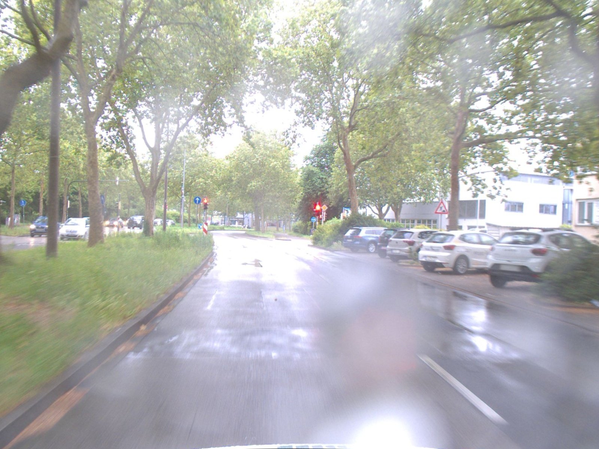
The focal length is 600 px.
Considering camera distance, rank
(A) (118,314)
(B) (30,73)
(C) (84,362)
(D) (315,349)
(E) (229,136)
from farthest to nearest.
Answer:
(E) (229,136), (B) (30,73), (A) (118,314), (D) (315,349), (C) (84,362)

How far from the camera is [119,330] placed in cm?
721

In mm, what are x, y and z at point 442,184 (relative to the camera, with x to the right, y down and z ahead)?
(17613, -4674, 74622)

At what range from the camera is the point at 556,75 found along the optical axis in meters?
18.5

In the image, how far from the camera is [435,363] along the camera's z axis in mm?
6486

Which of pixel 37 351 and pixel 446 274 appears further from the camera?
pixel 446 274

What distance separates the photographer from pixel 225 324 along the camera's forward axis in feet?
28.2

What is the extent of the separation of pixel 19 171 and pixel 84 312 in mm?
51843

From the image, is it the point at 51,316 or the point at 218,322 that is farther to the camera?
the point at 218,322

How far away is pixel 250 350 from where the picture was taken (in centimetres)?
696

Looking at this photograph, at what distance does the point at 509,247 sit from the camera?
1573 centimetres

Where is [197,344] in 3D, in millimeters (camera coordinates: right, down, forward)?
(-1213, 1356, 7169)

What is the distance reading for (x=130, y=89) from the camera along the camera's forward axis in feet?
89.9

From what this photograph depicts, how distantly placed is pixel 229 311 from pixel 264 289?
378 centimetres

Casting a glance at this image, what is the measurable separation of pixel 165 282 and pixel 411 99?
16258 mm

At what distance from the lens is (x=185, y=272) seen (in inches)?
565

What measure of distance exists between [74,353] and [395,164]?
36672 mm

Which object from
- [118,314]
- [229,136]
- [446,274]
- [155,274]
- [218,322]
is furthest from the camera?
[229,136]

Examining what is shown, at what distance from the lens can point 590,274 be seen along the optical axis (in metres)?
12.3

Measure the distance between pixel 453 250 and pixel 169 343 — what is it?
1498cm

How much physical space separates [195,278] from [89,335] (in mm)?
9099

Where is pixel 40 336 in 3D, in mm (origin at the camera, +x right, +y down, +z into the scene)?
(-2563, 1056, 5970)

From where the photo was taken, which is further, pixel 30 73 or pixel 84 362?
pixel 30 73
